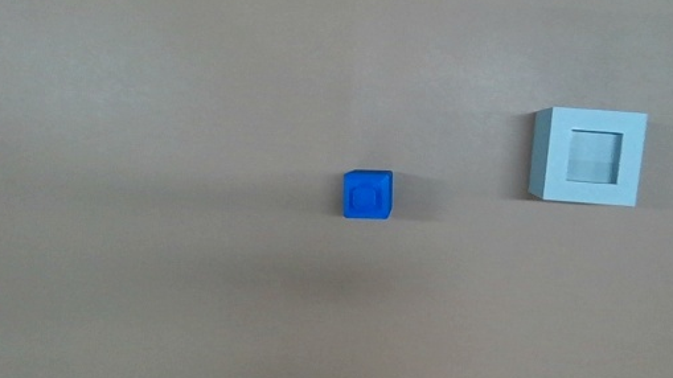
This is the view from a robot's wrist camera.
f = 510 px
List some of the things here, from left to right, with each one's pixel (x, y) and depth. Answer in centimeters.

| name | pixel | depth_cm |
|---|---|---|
| small blue cube | [368, 193] | 50.8 |
| light blue square block | [581, 155] | 50.0 |

